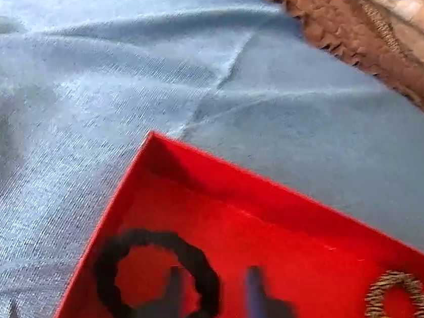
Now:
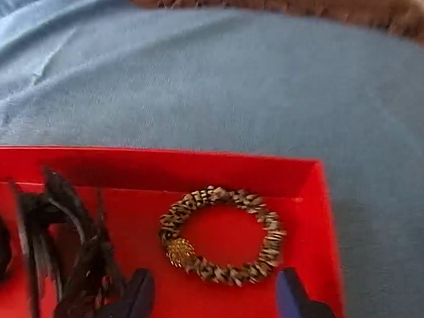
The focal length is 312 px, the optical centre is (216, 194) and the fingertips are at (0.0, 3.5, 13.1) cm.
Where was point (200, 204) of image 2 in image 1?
[387, 281]
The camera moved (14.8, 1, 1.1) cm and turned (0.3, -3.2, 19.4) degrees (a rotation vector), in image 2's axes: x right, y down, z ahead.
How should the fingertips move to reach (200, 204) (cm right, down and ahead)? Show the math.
Same point in image 1: (387, 281)
Lens distortion: too large to triangulate
Depth by eye: about 16.8 cm
Right of the camera = (x - centre x) * depth / focal length = (200 - 216) * 16.8 / 312 = -0.9 cm
Down from the camera = (y - centre y) * depth / focal length = (204 - 194) * 16.8 / 312 = 0.5 cm
From the fingertips = (right, down, depth) - fingertips = (-0.9, 0.5, 16.8) - (0.0, 3.5, 13.1) = (-0.9, -3.0, 3.7) cm
Between the fingers? no
